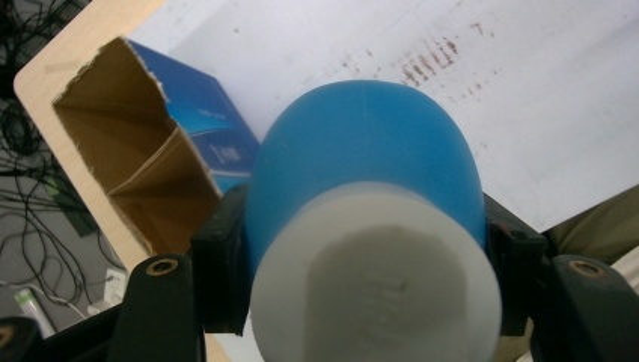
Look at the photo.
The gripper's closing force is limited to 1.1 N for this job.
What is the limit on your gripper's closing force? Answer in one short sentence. The closing force is limited to 1.1 N.
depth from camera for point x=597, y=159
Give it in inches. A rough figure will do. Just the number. 14
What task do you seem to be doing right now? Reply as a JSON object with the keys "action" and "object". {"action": "gripping", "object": "blue container with a white top"}
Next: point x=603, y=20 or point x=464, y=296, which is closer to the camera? point x=464, y=296
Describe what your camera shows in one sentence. A blue container with a white top is between the black gripper fingers above a table covered with white paper, with an open cardboard box to the left and tangled cables on the floor.
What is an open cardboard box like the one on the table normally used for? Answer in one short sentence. It is normally used for holding or storing things.
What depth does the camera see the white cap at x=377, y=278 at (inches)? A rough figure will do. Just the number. 2
